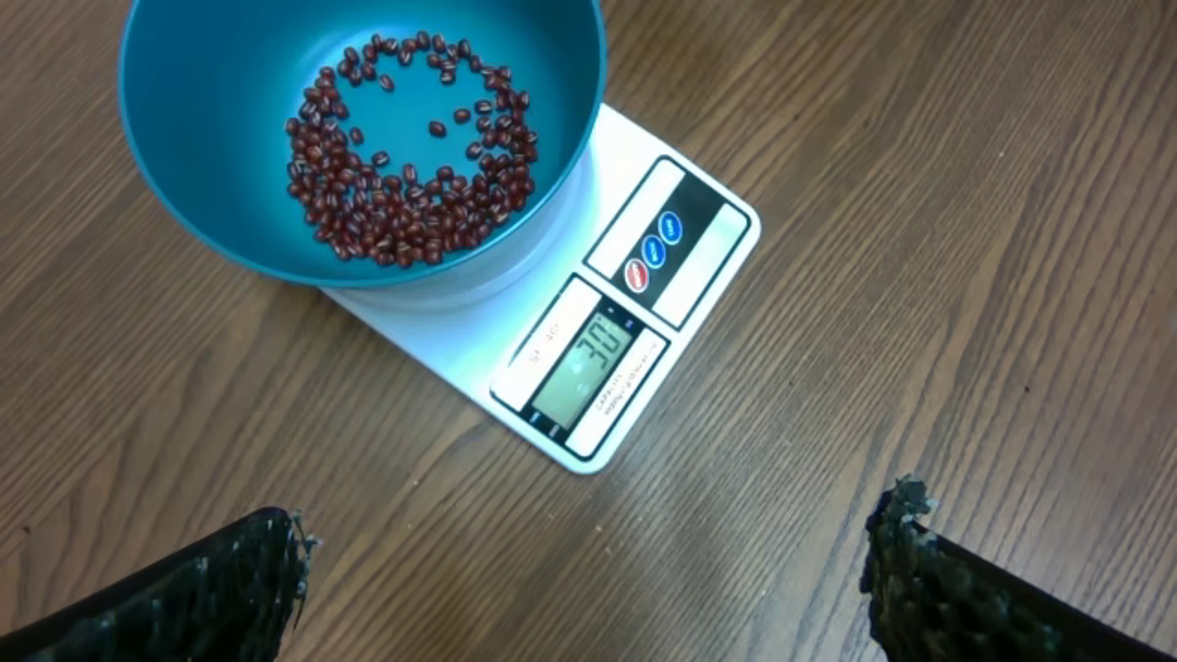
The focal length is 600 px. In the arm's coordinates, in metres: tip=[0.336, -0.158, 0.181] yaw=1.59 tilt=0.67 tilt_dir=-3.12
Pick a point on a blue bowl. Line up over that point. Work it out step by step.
Blue bowl: pixel (223, 57)
Where the gripper would land: (585, 489)
Gap right in the picture ≈ -0.149 m
Gap up in the picture ≈ 0.169 m
Picture right, in the arm's axes = (cos(yaw), sin(yaw)) = (cos(1.59), sin(1.59)) = (-0.019, 1.000)
Picture up, in the arm's axes = (-sin(yaw), cos(yaw)) = (-1.000, -0.019)
Move = gap right × picture right + gap up × picture up = -0.149 × (-0.019, 1.000) + 0.169 × (-1.000, -0.019) = (-0.166, -0.152) m
Goal = tip + move = (0.336, -0.158) + (-0.166, -0.152) = (0.170, -0.310) m
Distance to move = √((-0.166)² + (-0.152)²) = 0.225 m
Lined up already (within 0.02 m)? 0.225 ≥ 0.02, so no
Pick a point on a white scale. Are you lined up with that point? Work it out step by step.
White scale: pixel (558, 322)
Where the gripper would land: (585, 489)
Gap right in the picture ≈ -0.014 m
Gap up in the picture ≈ 0.074 m
Picture right, in the arm's axes = (cos(yaw), sin(yaw)) = (cos(1.59), sin(1.59)) = (-0.019, 1.000)
Picture up, in the arm's axes = (-sin(yaw), cos(yaw)) = (-1.000, -0.019)
Move = gap right × picture right + gap up × picture up = -0.014 × (-0.019, 1.000) + 0.074 × (-1.000, -0.019) = (-0.074, -0.015) m
Goal = tip + move = (0.336, -0.158) + (-0.074, -0.015) = (0.262, -0.173) m
Distance to move = √((-0.074)² + (-0.015)²) = 0.076 m
Lined up (within 0.02 m)? 0.076 ≥ 0.02, so no
